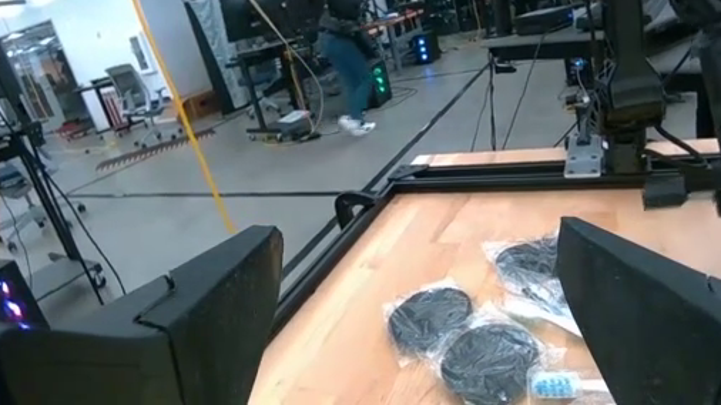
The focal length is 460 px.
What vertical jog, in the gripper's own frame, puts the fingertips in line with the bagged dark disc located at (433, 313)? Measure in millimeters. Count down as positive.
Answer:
265
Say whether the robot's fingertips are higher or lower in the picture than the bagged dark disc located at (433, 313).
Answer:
Higher
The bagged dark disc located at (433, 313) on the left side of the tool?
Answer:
No
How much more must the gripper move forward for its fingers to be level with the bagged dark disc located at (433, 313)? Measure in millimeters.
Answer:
298
